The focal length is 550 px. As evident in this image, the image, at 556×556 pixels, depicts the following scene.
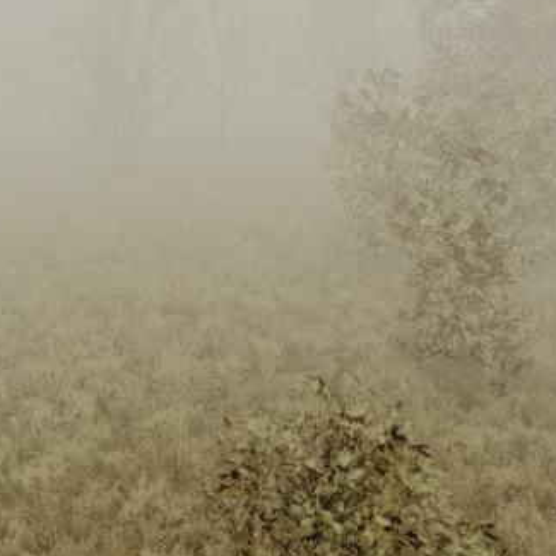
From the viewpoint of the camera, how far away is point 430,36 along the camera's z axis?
1287 cm

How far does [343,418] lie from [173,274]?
7.53 metres

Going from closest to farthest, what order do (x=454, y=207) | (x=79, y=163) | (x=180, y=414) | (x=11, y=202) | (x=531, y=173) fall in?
1. (x=180, y=414)
2. (x=454, y=207)
3. (x=531, y=173)
4. (x=11, y=202)
5. (x=79, y=163)

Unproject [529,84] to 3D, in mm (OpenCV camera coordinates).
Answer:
(4587, -3666, 10709)

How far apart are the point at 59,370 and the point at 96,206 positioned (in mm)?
10607

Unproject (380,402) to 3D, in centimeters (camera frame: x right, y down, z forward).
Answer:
(78, 97, 474)

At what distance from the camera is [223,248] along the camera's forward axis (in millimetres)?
12495

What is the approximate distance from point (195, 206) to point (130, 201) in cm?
266

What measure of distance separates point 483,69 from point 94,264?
9.96 meters

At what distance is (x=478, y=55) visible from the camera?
13.4 meters

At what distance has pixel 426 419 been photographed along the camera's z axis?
265 inches

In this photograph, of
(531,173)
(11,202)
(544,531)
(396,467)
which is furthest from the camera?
(11,202)

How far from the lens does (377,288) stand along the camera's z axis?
11.3m

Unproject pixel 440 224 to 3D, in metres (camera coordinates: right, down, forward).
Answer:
(1.92, -0.69, 7.04)

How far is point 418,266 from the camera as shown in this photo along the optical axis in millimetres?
8211

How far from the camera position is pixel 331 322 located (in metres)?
10.0

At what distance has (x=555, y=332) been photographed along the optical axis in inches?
382

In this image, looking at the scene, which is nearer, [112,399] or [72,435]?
[72,435]

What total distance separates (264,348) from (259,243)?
5134 mm

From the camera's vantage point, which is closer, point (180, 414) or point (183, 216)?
point (180, 414)

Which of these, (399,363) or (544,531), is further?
(399,363)

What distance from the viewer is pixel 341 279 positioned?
11.7 metres

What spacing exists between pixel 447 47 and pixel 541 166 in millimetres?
3604
